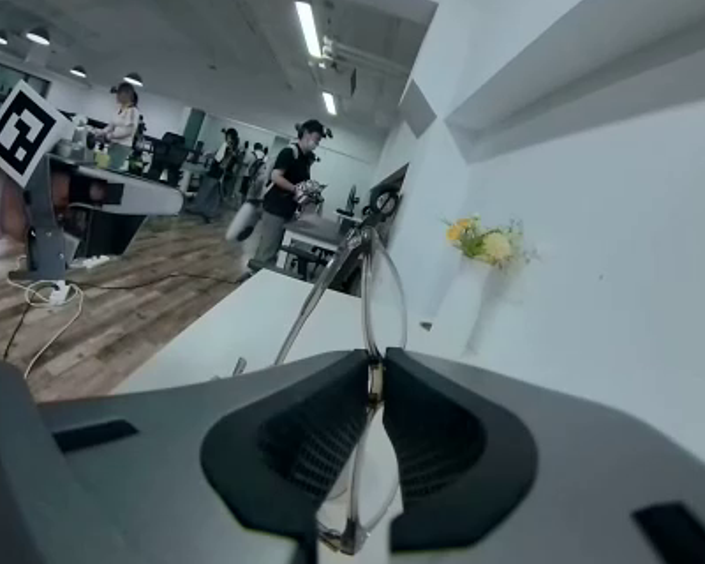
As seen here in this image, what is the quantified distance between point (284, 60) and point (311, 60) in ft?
3.222

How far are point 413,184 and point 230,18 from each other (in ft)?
14.605

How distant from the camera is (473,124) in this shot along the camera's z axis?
0.857 m

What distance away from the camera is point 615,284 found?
11.64 inches

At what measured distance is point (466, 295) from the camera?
579mm

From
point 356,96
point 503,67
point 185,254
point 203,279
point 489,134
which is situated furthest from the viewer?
point 356,96

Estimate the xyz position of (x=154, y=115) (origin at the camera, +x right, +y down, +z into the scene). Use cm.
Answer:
(-404.2, -301.4, 398.4)

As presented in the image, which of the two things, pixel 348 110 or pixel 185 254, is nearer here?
pixel 185 254

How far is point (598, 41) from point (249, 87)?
5.233 m

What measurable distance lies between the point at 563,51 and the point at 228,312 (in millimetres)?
879

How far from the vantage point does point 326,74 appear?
3.382 metres

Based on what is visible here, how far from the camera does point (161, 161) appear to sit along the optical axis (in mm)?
3259

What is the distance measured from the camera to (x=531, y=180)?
0.541 meters

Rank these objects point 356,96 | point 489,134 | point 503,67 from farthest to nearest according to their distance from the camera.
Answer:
point 356,96 → point 489,134 → point 503,67

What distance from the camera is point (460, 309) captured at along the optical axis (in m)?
0.589

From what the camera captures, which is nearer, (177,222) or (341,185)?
(177,222)

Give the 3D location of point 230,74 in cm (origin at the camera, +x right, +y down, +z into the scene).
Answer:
(-236.1, -359.7, 371.9)

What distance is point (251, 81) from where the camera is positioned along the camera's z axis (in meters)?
3.790

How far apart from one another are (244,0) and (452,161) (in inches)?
156.30

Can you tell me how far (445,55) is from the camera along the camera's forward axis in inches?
32.81

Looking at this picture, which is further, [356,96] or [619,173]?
[356,96]

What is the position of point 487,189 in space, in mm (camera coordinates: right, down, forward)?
(447, -295, 772)

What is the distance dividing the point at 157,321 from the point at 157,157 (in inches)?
120.68
